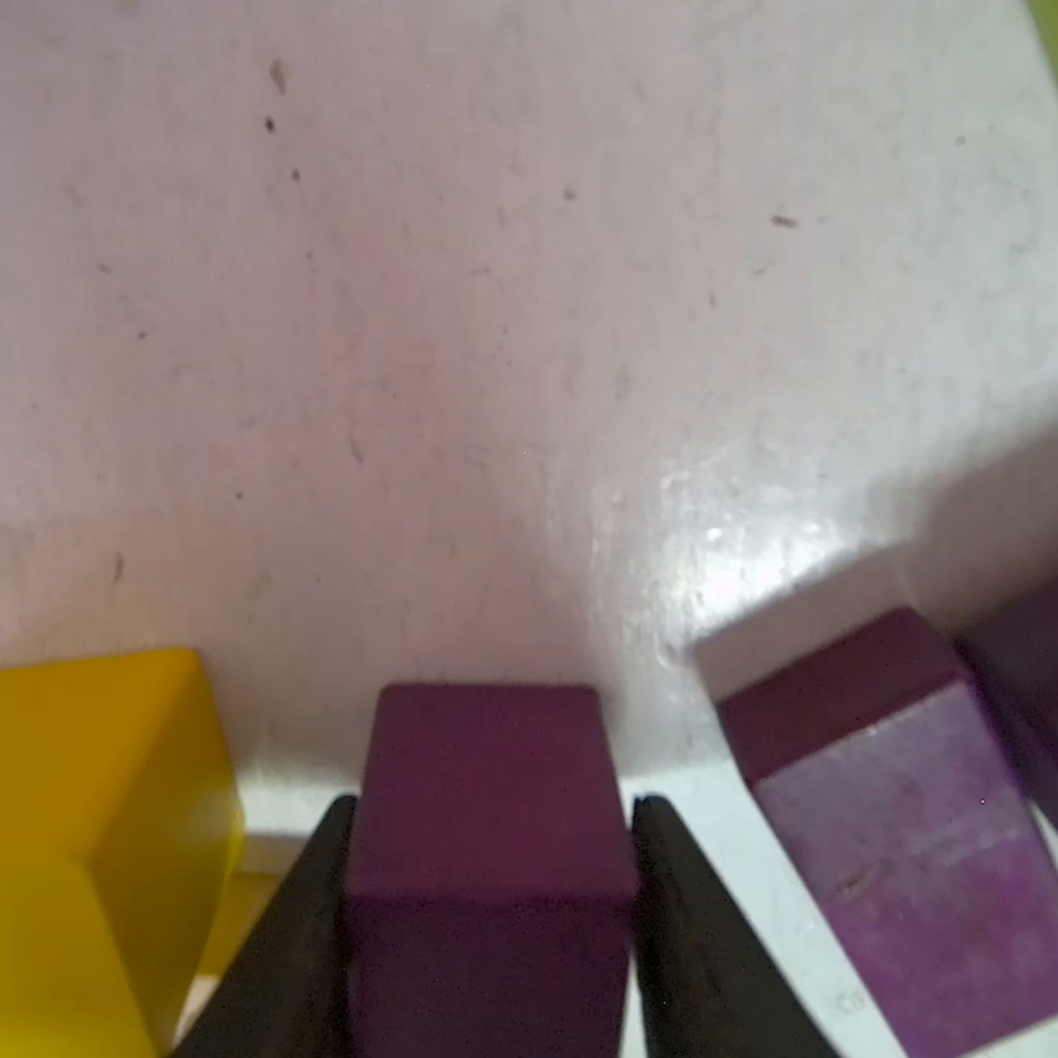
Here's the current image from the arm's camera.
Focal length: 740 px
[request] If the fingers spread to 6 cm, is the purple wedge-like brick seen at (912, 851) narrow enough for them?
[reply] yes
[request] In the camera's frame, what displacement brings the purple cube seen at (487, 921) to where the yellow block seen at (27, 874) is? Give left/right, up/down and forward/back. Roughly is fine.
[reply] left: 4 cm / up: 1 cm / back: 0 cm
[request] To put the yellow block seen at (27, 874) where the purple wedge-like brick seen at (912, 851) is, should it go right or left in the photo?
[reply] right
